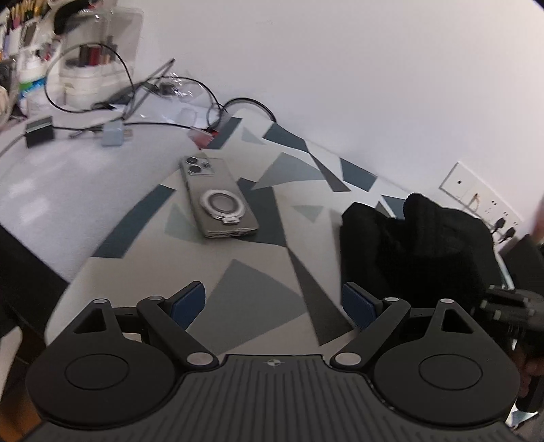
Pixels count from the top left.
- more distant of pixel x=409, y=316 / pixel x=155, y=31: Pixel x=155, y=31.
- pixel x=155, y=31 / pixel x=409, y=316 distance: 29.6in.
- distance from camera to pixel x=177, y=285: 8.9in.
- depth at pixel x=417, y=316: 3.3in.
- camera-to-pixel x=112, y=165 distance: 11.9in.
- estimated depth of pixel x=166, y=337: 2.6in.
